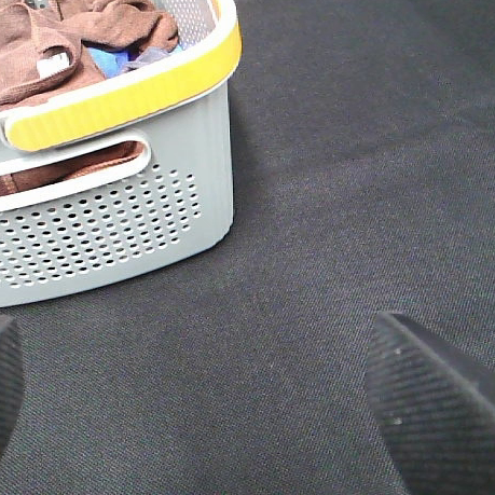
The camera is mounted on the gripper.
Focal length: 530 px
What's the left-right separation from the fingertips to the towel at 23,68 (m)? For the towel at 23,68: 0.143 m to the left.
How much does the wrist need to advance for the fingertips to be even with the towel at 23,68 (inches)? Around 15.1 in to go.
